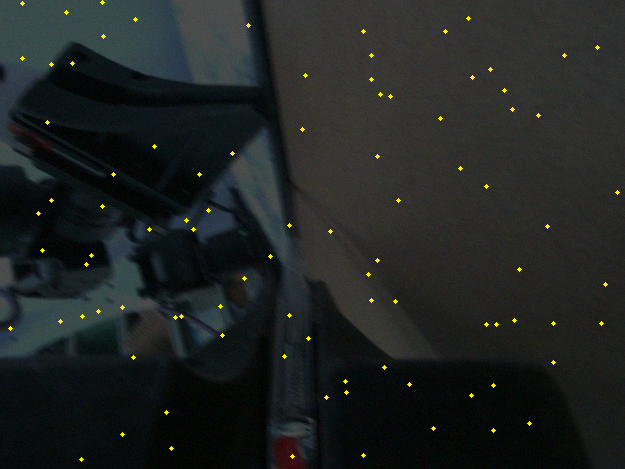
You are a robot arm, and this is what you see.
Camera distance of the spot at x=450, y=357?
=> It's 4.6 in away.
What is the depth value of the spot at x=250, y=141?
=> Roughly 8.1 in.
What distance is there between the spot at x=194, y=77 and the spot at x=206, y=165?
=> roughly 15.9 in
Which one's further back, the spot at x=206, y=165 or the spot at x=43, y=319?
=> The spot at x=43, y=319 is further.
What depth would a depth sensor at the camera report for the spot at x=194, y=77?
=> I'd say 22.0 in.
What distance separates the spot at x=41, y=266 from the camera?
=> I'd say 12.1 in.
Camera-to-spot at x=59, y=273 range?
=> Maybe 12.1 in.
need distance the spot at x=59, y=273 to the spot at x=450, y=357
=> Best guess: 12.4 in.
